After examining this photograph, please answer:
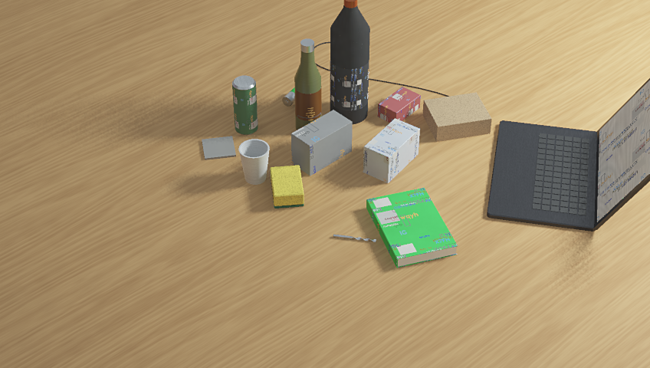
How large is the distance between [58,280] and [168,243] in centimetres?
23.1

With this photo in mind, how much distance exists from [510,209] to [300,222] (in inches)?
17.38

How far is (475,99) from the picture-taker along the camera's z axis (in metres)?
2.657

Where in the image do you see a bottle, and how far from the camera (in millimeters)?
(349, 63), 2546 millimeters

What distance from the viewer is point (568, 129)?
262.1cm

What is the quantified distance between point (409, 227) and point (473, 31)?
2.619ft

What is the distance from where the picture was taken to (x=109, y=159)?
8.396ft

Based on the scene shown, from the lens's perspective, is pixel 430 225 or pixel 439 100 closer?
pixel 430 225

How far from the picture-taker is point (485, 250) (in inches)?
91.97

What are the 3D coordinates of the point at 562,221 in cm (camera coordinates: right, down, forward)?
(49.2, 7.7, 238.5)

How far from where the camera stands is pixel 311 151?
8.117 ft

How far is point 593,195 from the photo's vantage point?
244.6cm

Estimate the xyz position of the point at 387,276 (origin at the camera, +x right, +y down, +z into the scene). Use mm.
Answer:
(124, 183, 2279)

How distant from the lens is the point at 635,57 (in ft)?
9.398

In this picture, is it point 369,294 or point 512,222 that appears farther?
point 512,222

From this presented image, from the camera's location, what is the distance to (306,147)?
2.474 metres

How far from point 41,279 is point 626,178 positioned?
1196mm

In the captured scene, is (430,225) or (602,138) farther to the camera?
(602,138)

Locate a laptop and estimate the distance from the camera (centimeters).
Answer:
(572,169), 251.3 centimeters
